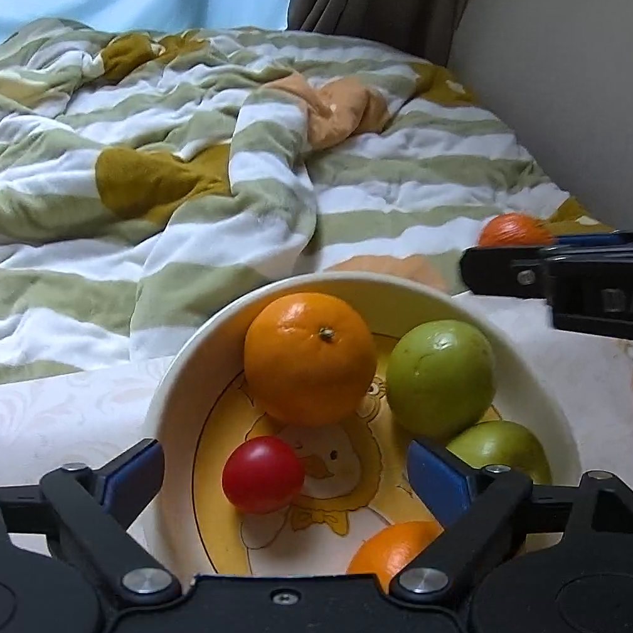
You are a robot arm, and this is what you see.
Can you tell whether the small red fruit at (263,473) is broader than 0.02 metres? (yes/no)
Yes.
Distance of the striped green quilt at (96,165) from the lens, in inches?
Roughly 19.9 inches.
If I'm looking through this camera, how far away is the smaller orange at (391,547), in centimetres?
Roughly 15.0 centimetres.
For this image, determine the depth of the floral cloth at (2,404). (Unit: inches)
Roughly 8.3 inches.
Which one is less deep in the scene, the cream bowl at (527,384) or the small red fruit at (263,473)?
The small red fruit.
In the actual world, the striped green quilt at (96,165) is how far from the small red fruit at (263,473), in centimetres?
Roughly 47.6 centimetres.
